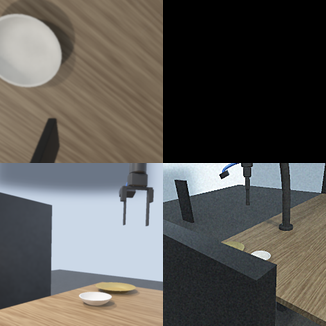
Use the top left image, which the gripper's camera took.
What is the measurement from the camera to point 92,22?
36.9cm

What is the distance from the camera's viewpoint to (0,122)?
1.516 ft

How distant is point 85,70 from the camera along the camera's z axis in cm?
40.2

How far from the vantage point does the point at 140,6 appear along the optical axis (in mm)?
350

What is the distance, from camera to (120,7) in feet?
1.164

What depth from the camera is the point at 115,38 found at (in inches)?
14.73

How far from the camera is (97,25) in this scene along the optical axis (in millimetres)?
370
